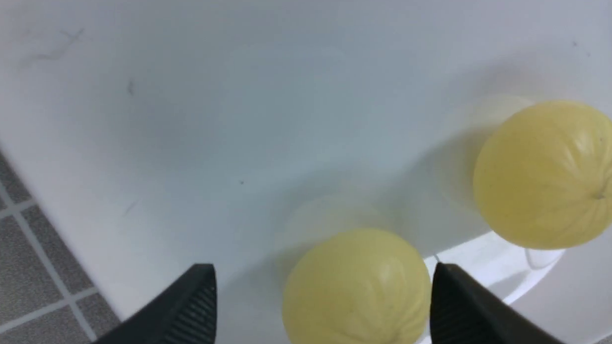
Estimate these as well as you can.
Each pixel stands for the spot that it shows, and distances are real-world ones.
how far the point at (541, 108) from the point at (333, 80) Answer: 0.072 meters
Report the depth value at the point at (327, 134). Answer: 0.167 meters
What's the distance from my viewpoint to the point at (272, 189)? Answer: 0.167 meters
How far off is the point at (333, 80) from whoever took this picture? Answer: 0.163 meters
